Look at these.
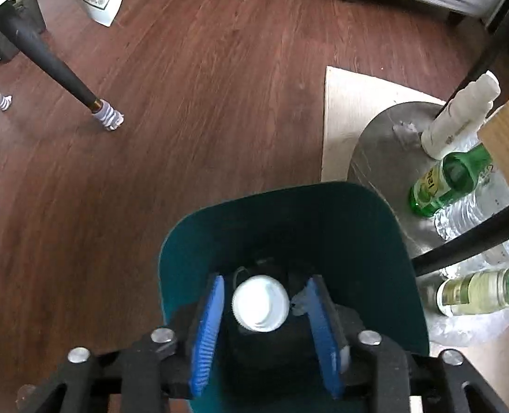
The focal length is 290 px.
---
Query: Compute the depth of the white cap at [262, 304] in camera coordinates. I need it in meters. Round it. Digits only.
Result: 0.11
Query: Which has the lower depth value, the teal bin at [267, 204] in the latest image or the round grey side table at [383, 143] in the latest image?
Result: teal bin
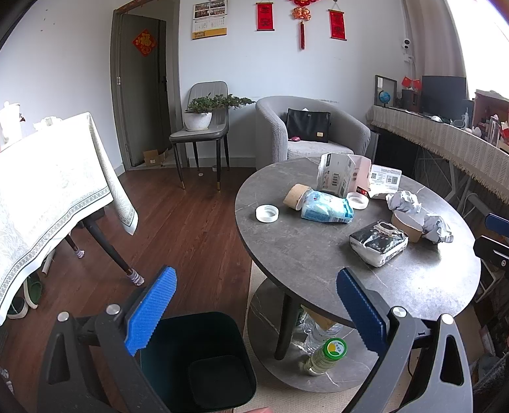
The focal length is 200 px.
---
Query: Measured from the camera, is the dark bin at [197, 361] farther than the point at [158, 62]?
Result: no
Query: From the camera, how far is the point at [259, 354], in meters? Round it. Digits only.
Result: 0.42
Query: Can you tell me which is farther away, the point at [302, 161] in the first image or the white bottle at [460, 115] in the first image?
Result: point at [302, 161] in the first image
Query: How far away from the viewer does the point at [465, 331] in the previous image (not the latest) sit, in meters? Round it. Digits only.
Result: 0.34
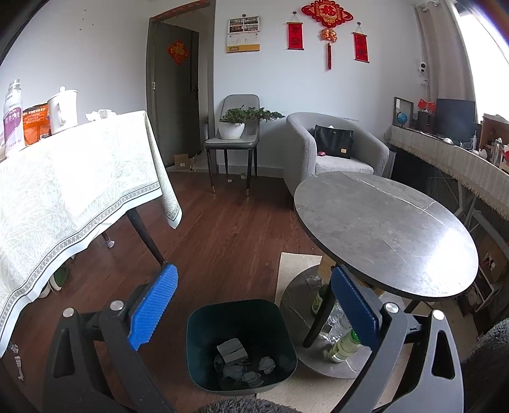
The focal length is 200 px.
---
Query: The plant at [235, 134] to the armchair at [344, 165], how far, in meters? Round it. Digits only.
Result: 0.87
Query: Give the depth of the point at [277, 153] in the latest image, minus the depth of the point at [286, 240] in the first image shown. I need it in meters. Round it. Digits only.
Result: 1.39
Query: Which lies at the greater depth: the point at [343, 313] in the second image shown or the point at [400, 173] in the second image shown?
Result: point at [400, 173] in the second image shown
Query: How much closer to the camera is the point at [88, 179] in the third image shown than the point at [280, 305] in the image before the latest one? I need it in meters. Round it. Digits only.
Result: 0.21
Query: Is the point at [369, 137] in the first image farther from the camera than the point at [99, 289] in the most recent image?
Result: no
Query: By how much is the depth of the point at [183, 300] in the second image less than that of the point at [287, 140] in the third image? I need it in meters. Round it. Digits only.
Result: 0.61
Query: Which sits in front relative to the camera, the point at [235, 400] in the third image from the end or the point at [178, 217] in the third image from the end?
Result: point at [235, 400] in the third image from the end
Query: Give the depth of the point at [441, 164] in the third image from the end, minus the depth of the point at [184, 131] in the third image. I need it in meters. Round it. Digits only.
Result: -2.08
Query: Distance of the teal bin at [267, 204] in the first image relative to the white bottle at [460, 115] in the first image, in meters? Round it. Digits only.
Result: 0.34
